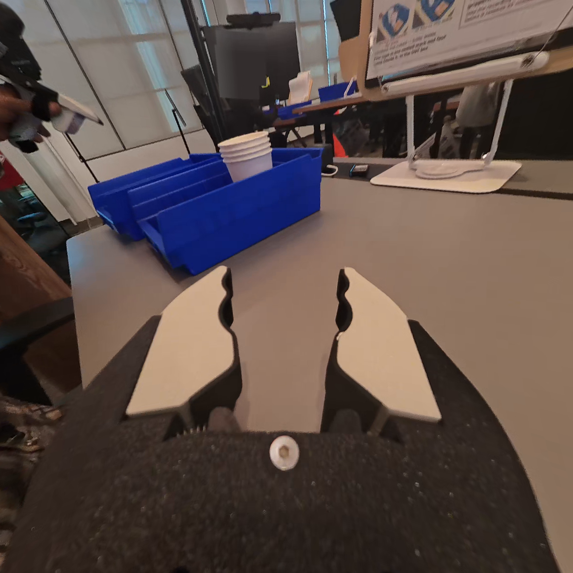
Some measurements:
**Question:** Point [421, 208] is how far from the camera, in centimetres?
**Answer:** approximately 38.6 centimetres

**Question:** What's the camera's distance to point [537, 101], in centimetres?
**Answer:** approximately 75.8 centimetres

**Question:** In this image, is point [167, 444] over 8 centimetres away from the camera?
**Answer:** no

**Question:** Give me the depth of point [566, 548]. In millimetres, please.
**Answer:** approximately 107 millimetres

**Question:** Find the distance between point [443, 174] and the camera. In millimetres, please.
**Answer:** approximately 454 millimetres

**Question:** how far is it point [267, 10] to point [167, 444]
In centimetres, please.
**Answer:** approximately 681.9 centimetres

